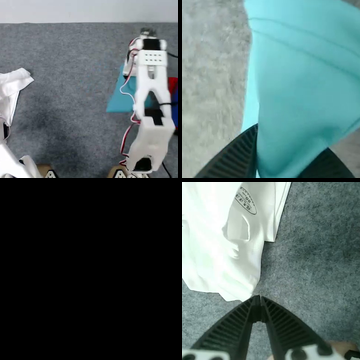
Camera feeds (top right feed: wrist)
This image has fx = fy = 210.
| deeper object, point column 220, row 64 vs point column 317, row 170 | point column 220, row 64 |
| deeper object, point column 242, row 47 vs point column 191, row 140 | point column 191, row 140 |
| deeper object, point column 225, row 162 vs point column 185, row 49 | point column 185, row 49 |
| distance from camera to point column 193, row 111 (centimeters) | 22.7 |
